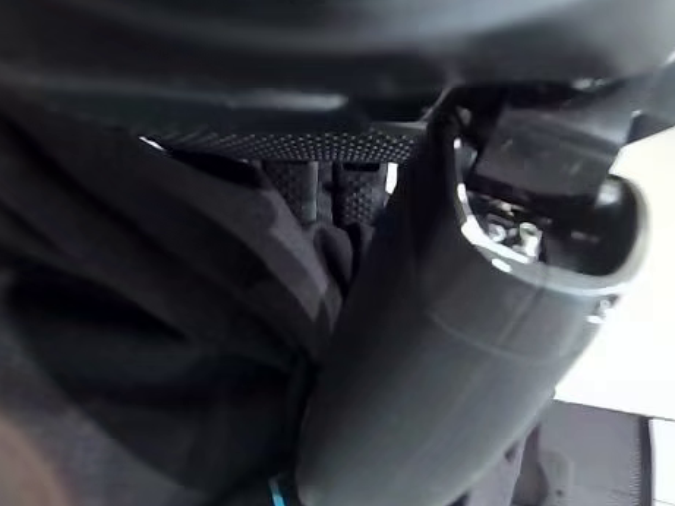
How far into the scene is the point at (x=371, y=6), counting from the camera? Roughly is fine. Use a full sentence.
In this image, the depth of the point at (x=371, y=6) is roughly 0.05 m.

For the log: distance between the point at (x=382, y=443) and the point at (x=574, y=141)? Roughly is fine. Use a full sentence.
distance from the point at (x=382, y=443) to the point at (x=574, y=141) is roughly 0.06 m

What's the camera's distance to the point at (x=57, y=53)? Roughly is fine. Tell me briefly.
The scene depth at the point at (x=57, y=53) is 0.05 m.

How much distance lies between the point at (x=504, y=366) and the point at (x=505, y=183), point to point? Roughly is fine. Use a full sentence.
Between the point at (x=504, y=366) and the point at (x=505, y=183), the distance is 0.03 m.

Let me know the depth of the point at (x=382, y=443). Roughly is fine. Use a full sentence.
Measured from the camera, the point at (x=382, y=443) is 0.08 m away.

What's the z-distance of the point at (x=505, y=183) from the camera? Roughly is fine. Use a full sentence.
The distance from the camera to the point at (x=505, y=183) is 0.07 m.

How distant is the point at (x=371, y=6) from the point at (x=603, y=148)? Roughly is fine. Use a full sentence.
The point at (x=603, y=148) and the point at (x=371, y=6) are 0.04 m apart.

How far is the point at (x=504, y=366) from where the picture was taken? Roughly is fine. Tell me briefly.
The point at (x=504, y=366) is at a depth of 0.07 m.

